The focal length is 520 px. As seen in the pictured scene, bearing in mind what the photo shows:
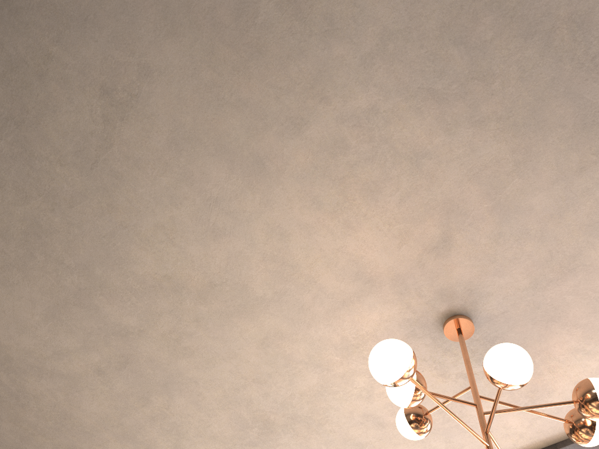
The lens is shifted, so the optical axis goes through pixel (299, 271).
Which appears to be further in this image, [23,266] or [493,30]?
[23,266]

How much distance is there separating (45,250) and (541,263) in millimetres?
2786

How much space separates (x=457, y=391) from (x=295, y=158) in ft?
5.90

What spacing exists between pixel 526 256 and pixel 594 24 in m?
1.11

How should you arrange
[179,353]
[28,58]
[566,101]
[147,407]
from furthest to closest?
[147,407] → [179,353] → [28,58] → [566,101]

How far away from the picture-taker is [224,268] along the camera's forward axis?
2.95m

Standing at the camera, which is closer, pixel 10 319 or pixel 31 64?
pixel 31 64

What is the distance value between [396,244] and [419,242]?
119 mm

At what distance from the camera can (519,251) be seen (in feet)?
8.87

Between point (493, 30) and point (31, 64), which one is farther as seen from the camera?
point (31, 64)

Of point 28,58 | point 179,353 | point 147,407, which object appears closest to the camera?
point 28,58

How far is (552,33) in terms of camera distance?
2173mm

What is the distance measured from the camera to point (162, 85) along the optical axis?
96.7 inches

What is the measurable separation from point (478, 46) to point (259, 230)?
4.48ft

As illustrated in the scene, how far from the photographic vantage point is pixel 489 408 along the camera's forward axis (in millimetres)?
3291

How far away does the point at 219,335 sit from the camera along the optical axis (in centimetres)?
322

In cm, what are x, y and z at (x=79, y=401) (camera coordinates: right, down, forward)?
(-156, 92, 367)

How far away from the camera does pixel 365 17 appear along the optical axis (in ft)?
7.27

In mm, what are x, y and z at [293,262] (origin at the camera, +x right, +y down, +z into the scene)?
(-31, -54, 2886)

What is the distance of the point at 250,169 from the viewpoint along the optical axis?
2.63m

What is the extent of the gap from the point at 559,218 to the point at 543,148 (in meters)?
0.39

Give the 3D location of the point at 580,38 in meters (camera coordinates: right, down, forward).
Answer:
(1.18, -0.98, 2.17)

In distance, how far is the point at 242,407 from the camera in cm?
353
